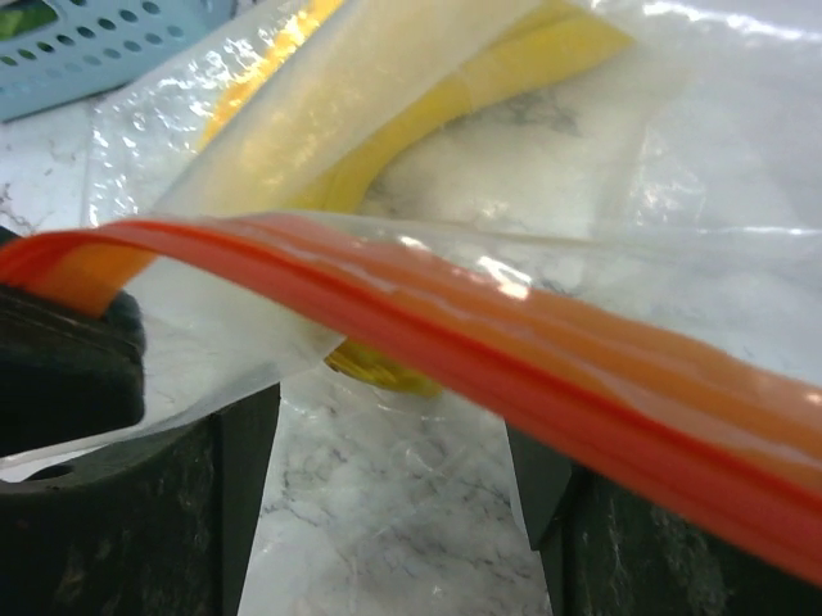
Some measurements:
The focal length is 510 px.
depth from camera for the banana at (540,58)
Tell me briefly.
Depth: 19.4 cm.
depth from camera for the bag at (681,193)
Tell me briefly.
Depth: 16.8 cm.
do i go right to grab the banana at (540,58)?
Yes
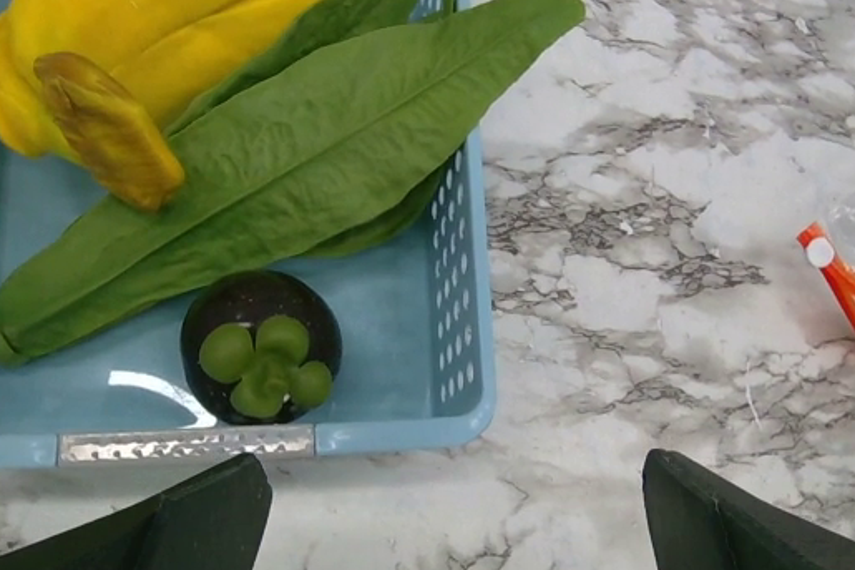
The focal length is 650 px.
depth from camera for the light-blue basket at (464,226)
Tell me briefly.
Depth: 26.2 cm.
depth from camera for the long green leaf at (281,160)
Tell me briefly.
Depth: 24.9 cm.
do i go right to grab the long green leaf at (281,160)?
No
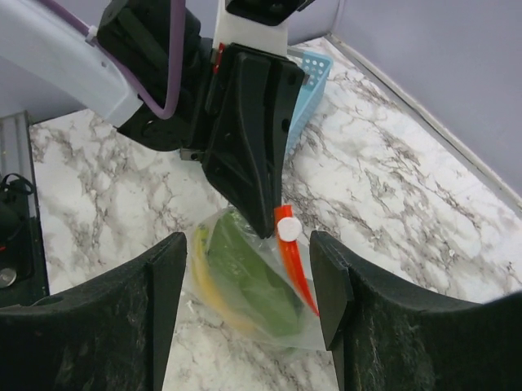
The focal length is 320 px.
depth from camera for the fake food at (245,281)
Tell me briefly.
Depth: 24.9 cm.
